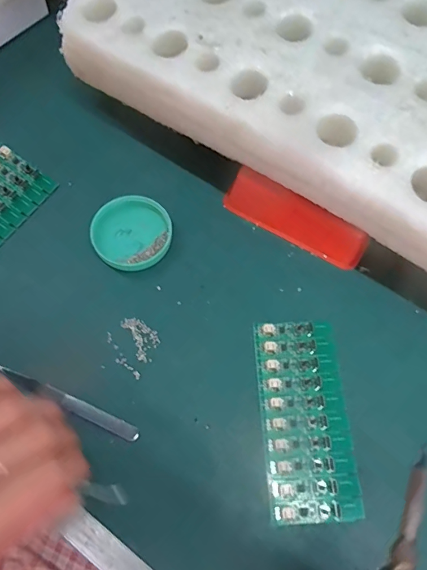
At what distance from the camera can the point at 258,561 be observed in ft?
0.871

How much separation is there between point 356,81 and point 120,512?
1.085 feet

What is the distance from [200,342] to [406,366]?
0.158 m

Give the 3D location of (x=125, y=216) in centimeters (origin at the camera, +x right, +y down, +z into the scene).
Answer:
(-7.5, -5.9, 35.5)

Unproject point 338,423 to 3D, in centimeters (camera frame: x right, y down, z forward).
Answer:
(9.0, 9.9, 29.9)

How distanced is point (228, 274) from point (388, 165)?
0.145 m

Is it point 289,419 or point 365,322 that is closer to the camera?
point 289,419

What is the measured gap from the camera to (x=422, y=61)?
287 mm

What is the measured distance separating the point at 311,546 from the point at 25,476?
0.183m

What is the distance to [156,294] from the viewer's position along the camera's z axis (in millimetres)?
337

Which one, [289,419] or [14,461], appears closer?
[14,461]

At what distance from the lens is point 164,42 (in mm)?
302

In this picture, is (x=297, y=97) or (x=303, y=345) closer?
(x=297, y=97)

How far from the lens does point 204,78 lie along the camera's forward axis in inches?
11.49

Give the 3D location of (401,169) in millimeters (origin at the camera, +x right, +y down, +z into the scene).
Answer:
(121, -74, 266)

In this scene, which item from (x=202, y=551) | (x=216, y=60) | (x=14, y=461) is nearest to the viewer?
(x=14, y=461)

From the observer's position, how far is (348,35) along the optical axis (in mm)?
297

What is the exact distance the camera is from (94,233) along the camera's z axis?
34.5 cm

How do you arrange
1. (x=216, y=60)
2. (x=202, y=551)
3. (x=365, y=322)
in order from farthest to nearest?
(x=365, y=322) > (x=216, y=60) > (x=202, y=551)

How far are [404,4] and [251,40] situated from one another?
11.7 centimetres

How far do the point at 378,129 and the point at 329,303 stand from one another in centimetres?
13.5

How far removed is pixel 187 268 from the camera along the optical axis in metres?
0.345

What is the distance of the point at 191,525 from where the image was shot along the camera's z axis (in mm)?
274
